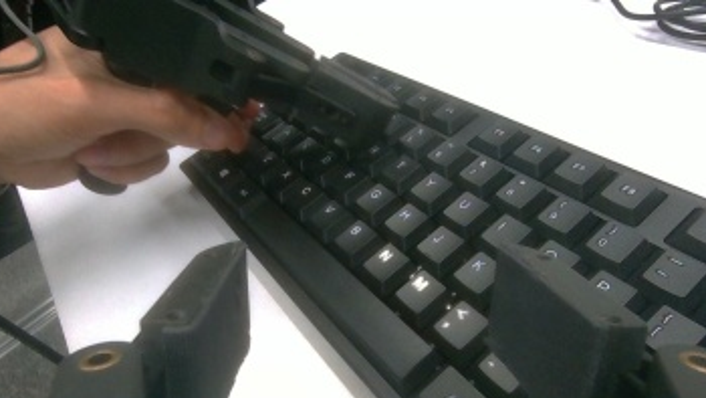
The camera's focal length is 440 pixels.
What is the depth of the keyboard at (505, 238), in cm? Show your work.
Real size ≈ 12.5 cm
Endpoints: (354, 369), (601, 157)
Apparent size = sqrt((601 - 354)^2 + (369 - 157)^2) = 326 px
Depth = focal length * real size / apparent size = 440 * 12.5 / 326 = 16.9 cm
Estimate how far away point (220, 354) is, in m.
0.078
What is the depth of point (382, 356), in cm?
14.6
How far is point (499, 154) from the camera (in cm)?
18.9
